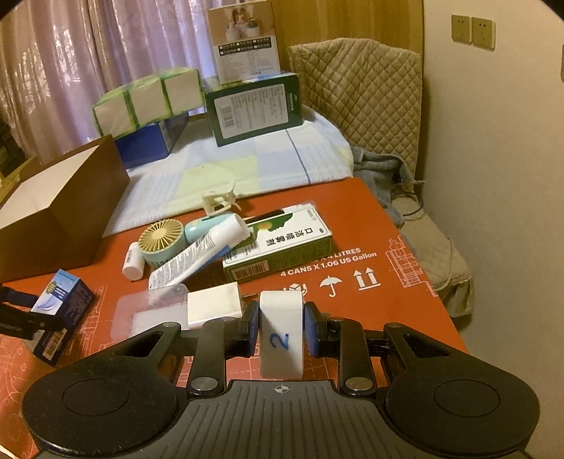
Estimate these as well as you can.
1. Where in the image can you see a green carton?
column 278, row 247
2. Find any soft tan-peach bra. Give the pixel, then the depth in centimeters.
Not found.
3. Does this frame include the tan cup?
Nope.
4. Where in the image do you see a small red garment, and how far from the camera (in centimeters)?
Small red garment not found.
